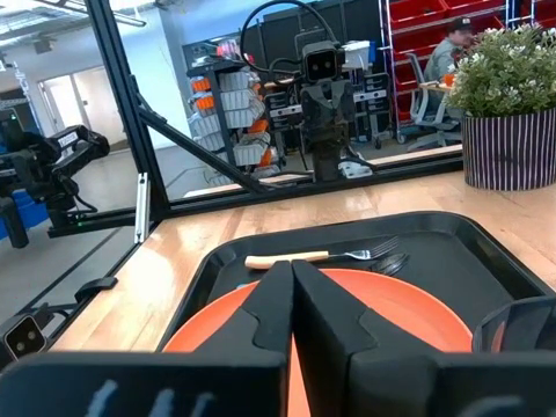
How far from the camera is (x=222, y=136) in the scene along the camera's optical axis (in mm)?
2794

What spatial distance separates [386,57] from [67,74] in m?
3.689

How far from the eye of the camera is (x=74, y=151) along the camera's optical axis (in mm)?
798

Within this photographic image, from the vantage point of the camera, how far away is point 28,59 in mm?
4222

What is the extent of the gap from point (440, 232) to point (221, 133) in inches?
96.23

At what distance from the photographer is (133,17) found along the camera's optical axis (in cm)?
437.4

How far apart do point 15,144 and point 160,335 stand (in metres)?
0.649

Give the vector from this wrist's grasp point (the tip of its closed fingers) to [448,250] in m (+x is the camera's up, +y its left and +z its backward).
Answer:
(-0.031, -0.198, -0.346)

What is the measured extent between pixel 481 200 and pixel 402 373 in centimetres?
60.1

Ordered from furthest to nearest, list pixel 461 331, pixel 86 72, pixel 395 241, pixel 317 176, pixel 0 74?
pixel 86 72 → pixel 0 74 → pixel 317 176 → pixel 395 241 → pixel 461 331

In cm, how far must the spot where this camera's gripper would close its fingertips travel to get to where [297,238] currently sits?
42.1

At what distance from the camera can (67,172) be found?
2.547 feet

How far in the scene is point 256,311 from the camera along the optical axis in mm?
71

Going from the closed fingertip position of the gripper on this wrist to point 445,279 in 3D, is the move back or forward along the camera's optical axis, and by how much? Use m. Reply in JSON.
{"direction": "forward", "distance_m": 0.295}

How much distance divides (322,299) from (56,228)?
0.883m

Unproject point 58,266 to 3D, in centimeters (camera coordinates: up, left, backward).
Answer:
(-48.6, 182.5, -296.3)

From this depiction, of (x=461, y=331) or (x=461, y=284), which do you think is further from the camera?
(x=461, y=284)

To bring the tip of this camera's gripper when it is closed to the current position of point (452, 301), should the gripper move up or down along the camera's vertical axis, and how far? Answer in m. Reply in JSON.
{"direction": "down", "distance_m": 0.071}

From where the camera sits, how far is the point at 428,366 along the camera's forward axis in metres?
0.037

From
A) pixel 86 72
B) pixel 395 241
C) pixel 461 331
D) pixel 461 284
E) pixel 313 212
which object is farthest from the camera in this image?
pixel 86 72

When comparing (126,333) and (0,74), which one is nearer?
(126,333)

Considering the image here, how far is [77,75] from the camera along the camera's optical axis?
14.065 ft

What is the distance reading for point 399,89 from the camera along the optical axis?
4.047 meters

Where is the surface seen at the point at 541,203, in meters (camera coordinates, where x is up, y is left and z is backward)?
(0.007, -0.354, -0.525)

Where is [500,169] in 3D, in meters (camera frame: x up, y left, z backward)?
(0.058, -0.330, -0.576)

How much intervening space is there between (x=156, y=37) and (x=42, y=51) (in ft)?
4.519

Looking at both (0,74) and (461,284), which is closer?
(461,284)
